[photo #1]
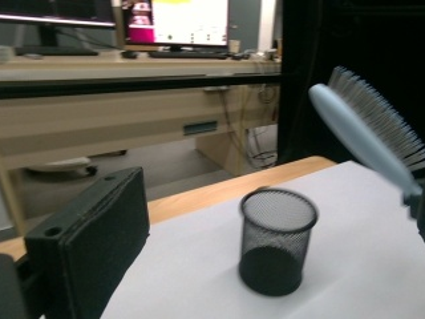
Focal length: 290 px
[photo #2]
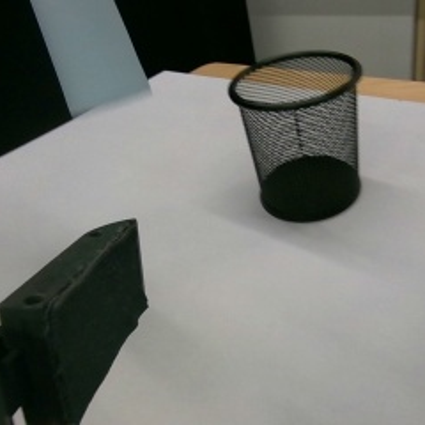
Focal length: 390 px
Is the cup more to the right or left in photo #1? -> right
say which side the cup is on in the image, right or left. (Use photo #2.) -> right
